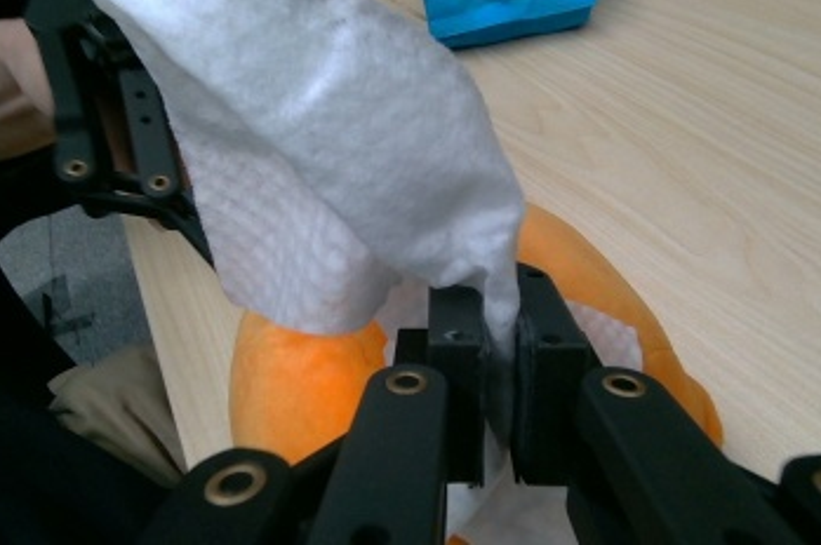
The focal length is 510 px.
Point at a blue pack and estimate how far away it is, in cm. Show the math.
Location: (509, 8)
Edges: (426, 15), (589, 15)
Apparent size = 589 - 426 = 163 px
Physical size ≈ 10.6 cm
Depth = focal length × physical size / apparent size = 510 × 10.6 / 163 = 33.2 cm
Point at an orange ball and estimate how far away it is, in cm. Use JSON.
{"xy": [299, 388], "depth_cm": 11.6}
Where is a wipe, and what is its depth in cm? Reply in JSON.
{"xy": [325, 158], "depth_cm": 7.8}
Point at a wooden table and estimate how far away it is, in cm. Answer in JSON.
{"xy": [761, 193], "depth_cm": 23.4}
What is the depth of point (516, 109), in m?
0.310
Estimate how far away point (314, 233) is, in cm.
9.5
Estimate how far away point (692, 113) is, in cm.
27.5
